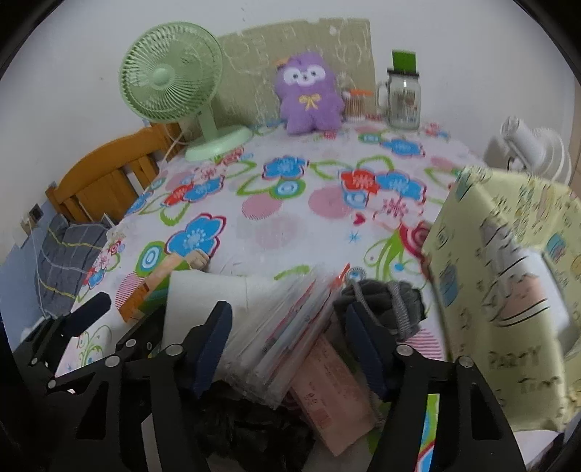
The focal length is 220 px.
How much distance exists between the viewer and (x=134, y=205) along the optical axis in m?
0.371

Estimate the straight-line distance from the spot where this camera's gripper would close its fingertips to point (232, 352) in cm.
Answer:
4.2

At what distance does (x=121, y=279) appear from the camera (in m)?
0.236

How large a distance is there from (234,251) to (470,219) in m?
0.211

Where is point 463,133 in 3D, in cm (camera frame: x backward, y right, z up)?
(-47.2, 55.0, 36.4)

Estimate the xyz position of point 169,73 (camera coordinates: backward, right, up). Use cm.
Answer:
(-25.2, -20.4, 29.9)

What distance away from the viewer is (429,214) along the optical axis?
21.8cm

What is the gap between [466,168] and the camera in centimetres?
10.2

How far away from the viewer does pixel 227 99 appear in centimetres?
48.9

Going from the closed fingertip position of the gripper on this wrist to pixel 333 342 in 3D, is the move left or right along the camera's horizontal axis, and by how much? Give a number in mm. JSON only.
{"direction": "right", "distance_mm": 32}

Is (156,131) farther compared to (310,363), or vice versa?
(156,131)

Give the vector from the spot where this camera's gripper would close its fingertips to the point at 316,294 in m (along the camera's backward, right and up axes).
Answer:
(-0.014, 0.017, 0.007)

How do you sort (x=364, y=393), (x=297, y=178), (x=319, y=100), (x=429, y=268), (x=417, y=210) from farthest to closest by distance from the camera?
(x=319, y=100), (x=297, y=178), (x=417, y=210), (x=429, y=268), (x=364, y=393)

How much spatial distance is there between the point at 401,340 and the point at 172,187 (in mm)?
425

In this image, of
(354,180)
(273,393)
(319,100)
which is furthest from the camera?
(319,100)

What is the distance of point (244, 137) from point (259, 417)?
0.505m

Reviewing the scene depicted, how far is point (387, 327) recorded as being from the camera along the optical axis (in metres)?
0.123

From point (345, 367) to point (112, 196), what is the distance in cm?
97.5

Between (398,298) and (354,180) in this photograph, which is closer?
(398,298)

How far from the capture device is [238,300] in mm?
149

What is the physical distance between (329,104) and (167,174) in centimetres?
38.1

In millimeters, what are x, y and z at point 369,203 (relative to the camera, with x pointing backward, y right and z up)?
(-247, 94, 54)

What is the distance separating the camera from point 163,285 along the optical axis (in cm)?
14.9

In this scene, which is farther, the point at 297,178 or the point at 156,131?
the point at 156,131

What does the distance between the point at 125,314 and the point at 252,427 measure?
12.0cm

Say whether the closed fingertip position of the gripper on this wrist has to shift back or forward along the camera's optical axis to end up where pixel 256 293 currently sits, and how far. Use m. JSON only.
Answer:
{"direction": "forward", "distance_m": 0.026}

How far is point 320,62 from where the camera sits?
14.76 inches
